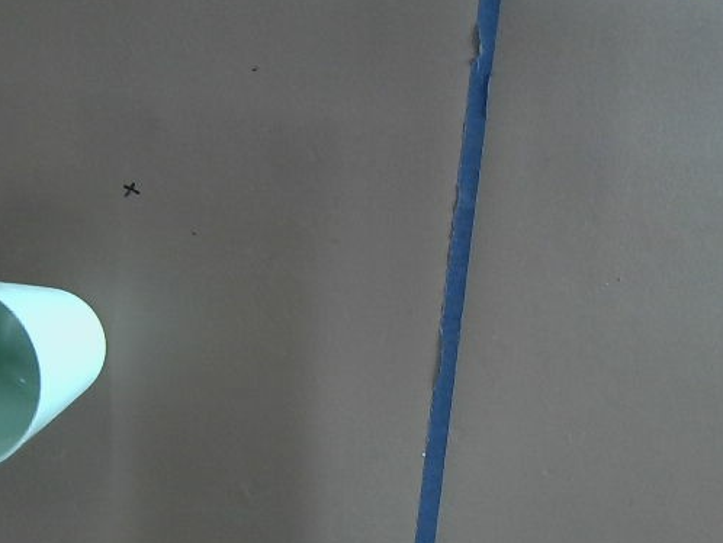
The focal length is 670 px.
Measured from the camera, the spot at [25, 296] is 11.1 inches away.
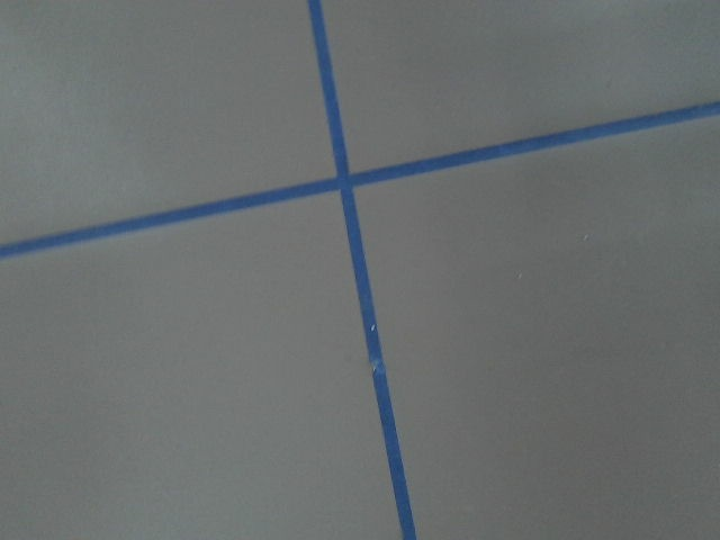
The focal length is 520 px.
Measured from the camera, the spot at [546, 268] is 15.0 inches away.
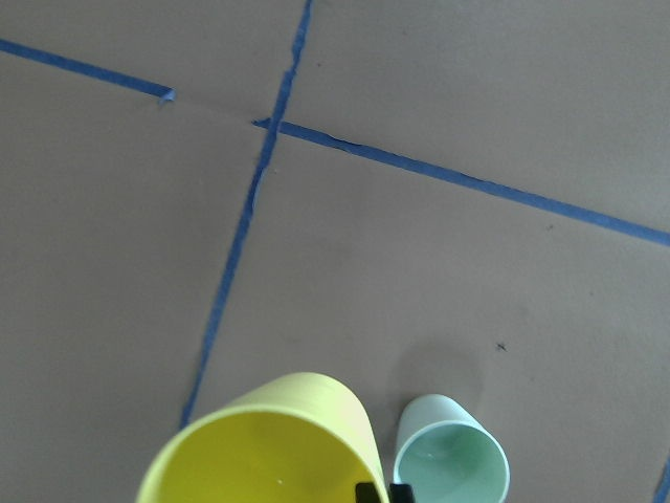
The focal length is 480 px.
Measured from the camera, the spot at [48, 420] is 16.6 inches away.
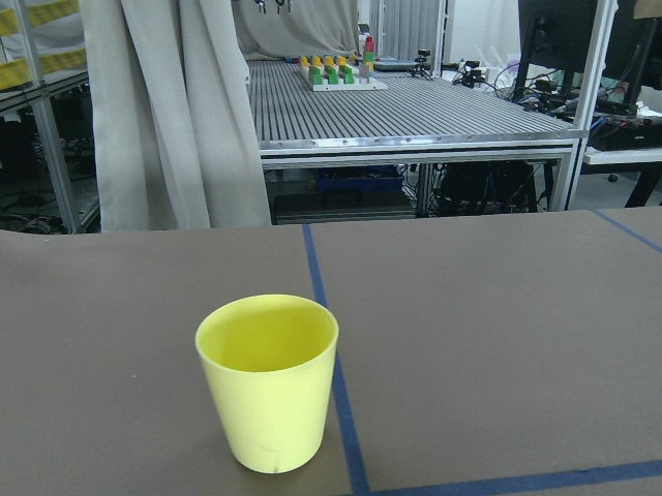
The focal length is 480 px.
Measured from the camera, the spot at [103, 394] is 13.6 inches away.
